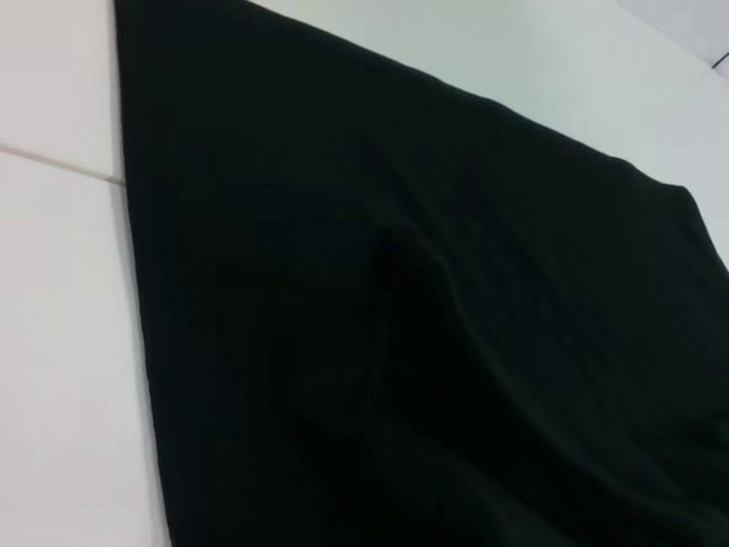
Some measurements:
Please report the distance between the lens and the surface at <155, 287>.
267 millimetres.
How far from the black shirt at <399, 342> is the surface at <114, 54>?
191 millimetres.
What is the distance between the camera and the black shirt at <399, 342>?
320 millimetres.
